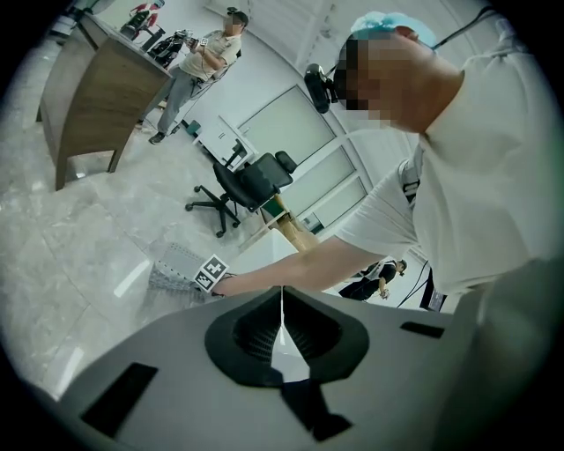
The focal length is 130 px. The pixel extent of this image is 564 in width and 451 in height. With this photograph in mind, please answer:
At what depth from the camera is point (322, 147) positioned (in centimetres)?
282.6

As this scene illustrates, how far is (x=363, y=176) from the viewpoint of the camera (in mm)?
3060

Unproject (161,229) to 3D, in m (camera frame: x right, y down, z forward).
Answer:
(-0.800, 0.024, 0.711)

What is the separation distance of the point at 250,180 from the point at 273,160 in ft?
1.34

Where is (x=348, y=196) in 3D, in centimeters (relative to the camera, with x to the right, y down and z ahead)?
(183.2, -79.8, 338.2)

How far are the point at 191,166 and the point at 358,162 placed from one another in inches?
138.93

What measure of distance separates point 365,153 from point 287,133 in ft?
6.21

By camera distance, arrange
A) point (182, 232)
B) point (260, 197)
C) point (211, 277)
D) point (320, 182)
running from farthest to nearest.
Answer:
1. point (320, 182)
2. point (260, 197)
3. point (182, 232)
4. point (211, 277)

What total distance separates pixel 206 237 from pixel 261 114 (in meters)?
2.95

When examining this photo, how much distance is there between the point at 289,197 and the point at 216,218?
2352mm

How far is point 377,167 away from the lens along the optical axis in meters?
2.66

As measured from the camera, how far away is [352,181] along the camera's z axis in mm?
3151

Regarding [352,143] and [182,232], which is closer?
[182,232]

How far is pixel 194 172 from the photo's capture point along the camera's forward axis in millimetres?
1470

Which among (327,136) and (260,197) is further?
(327,136)

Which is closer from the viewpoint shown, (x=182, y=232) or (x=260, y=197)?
(x=182, y=232)

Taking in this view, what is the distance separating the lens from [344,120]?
227.0cm

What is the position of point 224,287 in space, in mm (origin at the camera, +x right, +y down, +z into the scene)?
(-169, 182, 353)

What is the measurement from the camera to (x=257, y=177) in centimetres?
149.1

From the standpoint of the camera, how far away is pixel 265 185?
150.3cm

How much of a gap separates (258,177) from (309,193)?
2.15 meters

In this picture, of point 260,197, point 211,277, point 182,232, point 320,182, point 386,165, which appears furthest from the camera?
point 320,182

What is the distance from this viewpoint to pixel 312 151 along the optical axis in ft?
9.47
